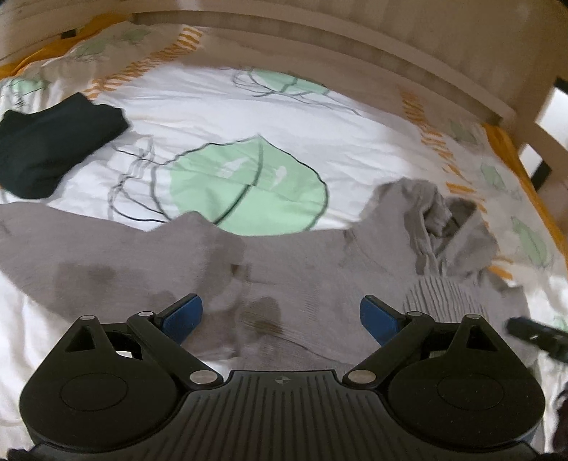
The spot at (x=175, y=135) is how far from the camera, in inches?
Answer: Depth: 15.4 in.
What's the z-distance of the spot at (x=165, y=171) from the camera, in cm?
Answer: I'd estimate 32.5 cm.
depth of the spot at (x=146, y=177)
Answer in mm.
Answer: That's 308 mm.
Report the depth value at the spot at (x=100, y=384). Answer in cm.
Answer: Close to 4.7 cm.
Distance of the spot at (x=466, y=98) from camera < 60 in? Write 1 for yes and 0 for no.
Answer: 1
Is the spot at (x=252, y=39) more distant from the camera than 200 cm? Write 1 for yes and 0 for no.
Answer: 0
